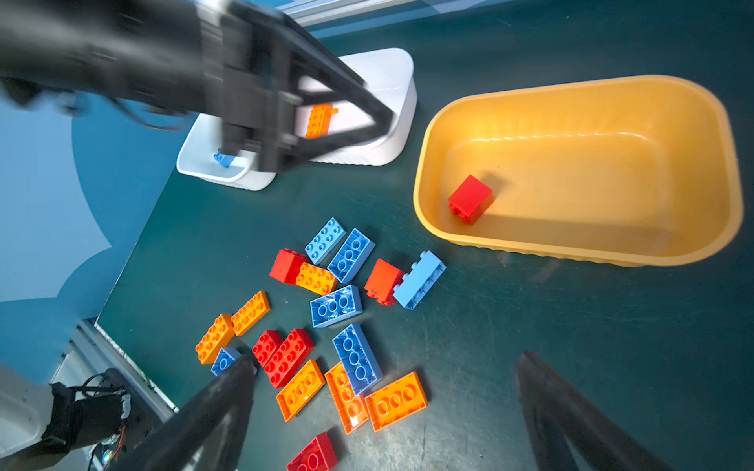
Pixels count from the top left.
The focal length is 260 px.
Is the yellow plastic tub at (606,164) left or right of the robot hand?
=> For the yellow plastic tub at (606,164), it's right.
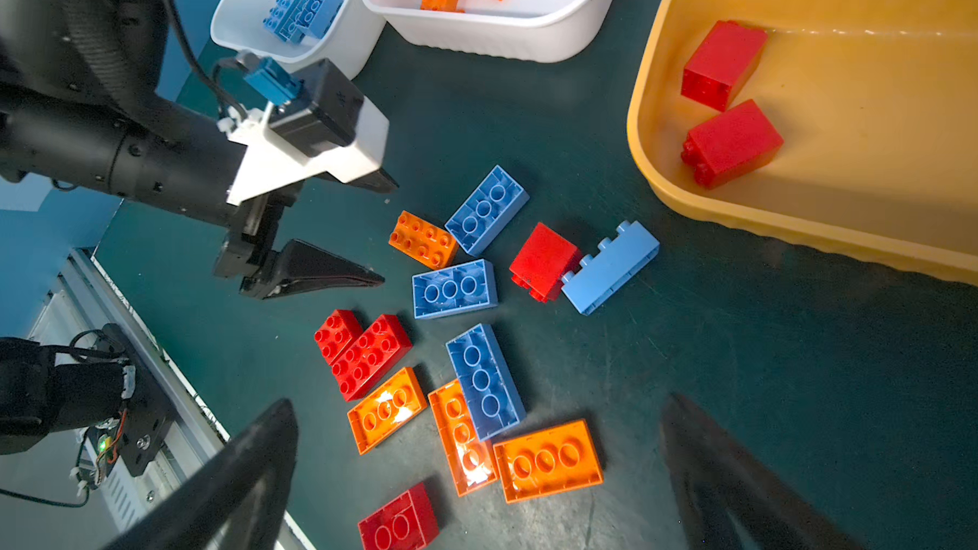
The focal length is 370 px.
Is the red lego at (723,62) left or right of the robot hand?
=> For the red lego at (723,62), it's right.
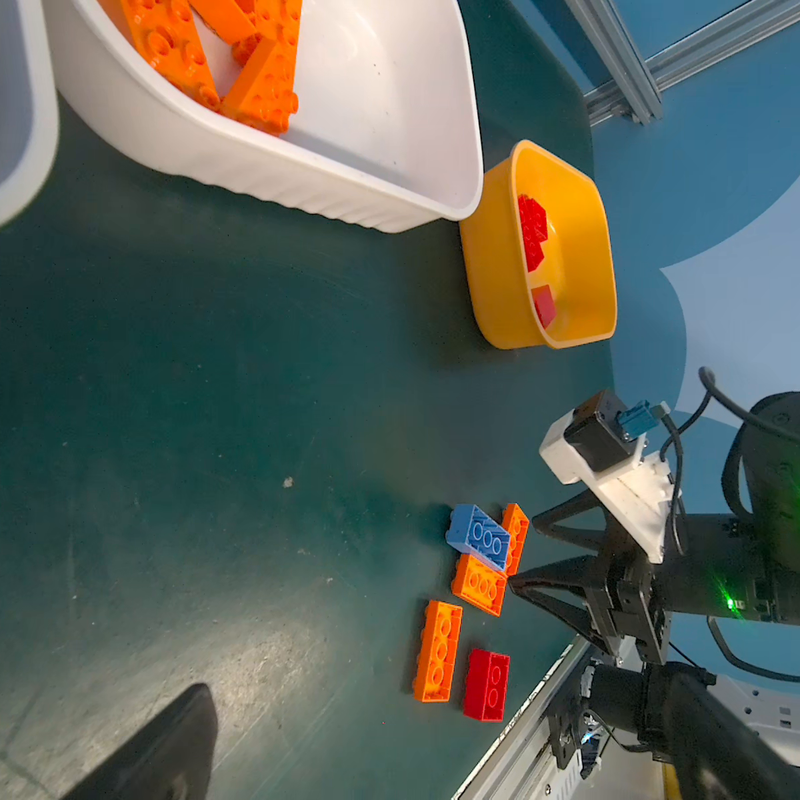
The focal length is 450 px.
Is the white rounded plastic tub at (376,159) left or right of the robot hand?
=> For the white rounded plastic tub at (376,159), it's left.
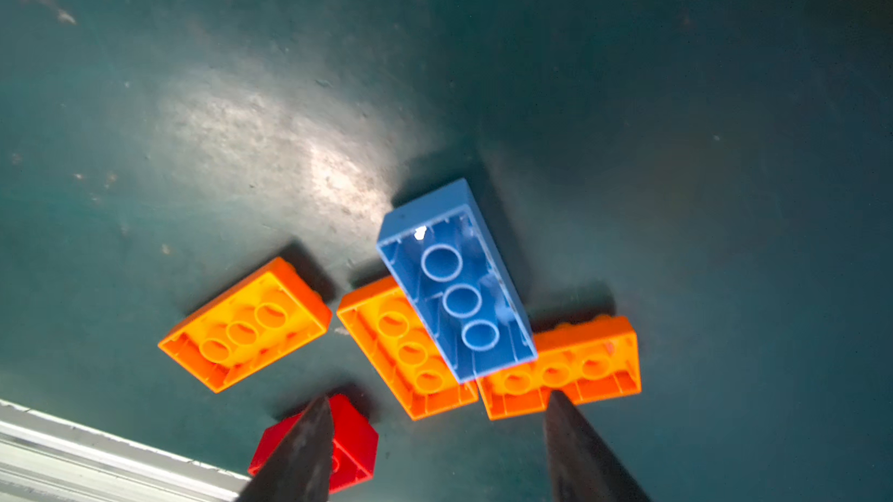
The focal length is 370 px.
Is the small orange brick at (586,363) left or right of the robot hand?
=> For the small orange brick at (586,363), it's right.
